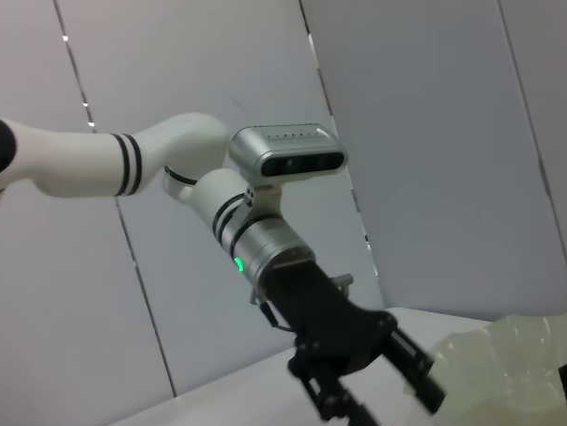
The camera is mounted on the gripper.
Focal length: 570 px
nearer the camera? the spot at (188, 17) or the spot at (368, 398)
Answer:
The spot at (368, 398).
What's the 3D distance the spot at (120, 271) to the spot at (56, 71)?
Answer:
Approximately 31.4cm.
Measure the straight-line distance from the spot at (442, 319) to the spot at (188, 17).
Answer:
Approximately 63.2cm.
